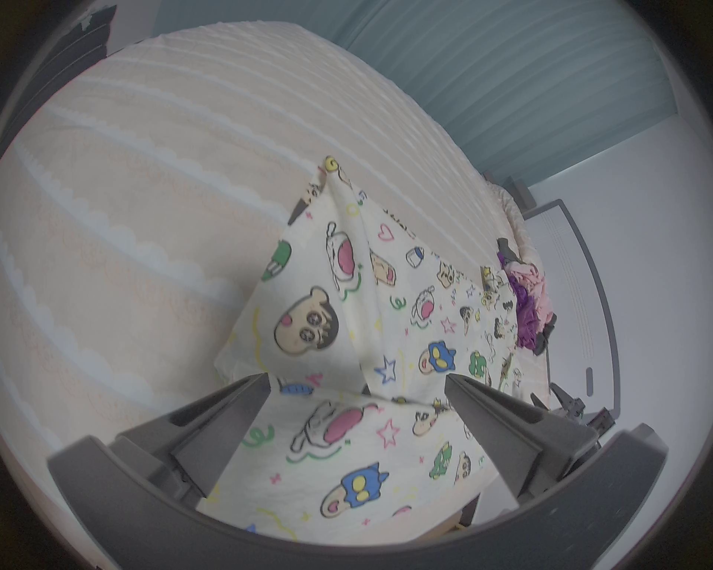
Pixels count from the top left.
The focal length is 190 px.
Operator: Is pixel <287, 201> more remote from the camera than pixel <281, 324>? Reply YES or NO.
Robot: YES
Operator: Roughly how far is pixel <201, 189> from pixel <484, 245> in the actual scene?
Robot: 601 mm
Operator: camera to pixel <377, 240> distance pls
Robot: 207 mm
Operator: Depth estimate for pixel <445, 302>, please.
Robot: 254 mm
